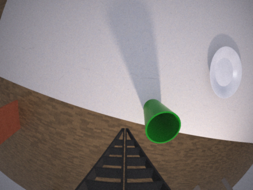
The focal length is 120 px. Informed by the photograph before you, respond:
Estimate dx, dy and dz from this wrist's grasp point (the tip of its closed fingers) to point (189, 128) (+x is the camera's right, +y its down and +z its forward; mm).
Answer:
(199, 68, 212)

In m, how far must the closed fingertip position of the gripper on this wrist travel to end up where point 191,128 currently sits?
0.308

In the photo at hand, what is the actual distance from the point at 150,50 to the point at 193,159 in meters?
1.998

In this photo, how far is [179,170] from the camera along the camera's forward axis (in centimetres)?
163.2

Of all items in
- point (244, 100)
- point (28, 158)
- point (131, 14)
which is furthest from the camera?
point (28, 158)

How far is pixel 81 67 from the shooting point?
0.950 ft

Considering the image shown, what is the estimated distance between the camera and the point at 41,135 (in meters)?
1.437

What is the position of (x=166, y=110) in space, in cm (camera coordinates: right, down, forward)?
(7.1, 2.9, 20.8)

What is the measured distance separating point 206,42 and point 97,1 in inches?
12.51

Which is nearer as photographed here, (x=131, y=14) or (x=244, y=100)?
(x=131, y=14)

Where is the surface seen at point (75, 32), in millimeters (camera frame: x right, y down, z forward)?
(-133, -161, 265)

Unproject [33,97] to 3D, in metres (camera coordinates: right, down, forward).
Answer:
(-1.232, 0.035, 1.279)

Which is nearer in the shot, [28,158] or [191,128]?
[191,128]

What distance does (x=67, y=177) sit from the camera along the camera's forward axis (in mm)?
1692

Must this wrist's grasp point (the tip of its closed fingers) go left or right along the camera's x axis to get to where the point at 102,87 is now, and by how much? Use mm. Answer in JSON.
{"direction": "left", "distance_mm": 59}

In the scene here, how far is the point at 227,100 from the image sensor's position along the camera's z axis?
1.039 ft

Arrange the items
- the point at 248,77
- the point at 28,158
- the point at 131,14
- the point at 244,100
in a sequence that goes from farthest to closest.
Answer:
1. the point at 28,158
2. the point at 244,100
3. the point at 248,77
4. the point at 131,14

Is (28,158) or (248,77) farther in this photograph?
(28,158)

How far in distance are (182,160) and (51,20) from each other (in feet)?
6.880

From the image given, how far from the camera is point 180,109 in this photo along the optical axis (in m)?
0.322

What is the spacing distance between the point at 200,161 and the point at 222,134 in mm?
1829

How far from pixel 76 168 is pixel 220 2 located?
2315 millimetres

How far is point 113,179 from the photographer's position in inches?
65.41

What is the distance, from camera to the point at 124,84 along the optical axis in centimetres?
30.2

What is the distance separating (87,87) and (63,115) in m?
1.269

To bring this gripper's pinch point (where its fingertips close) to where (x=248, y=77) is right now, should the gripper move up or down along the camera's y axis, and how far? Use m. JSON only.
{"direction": "up", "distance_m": 0.105}

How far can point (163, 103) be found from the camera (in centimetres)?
31.7
